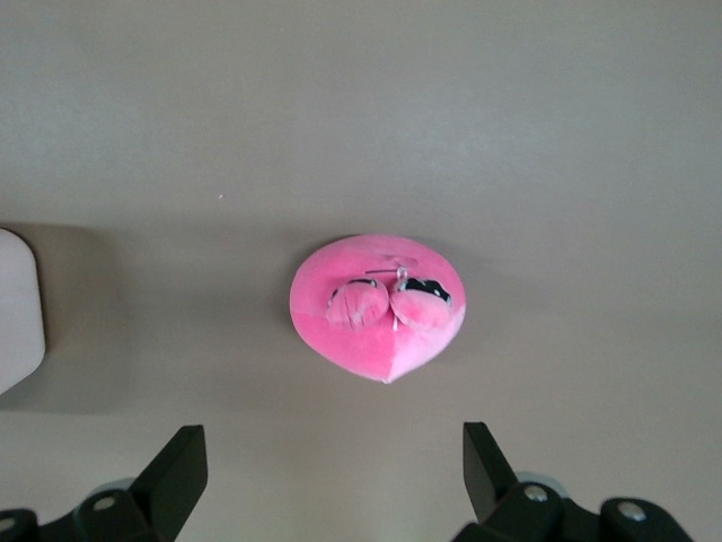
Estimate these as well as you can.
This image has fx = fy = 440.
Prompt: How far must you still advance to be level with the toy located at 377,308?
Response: 20.3 centimetres.

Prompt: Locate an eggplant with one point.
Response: No eggplant in this image.

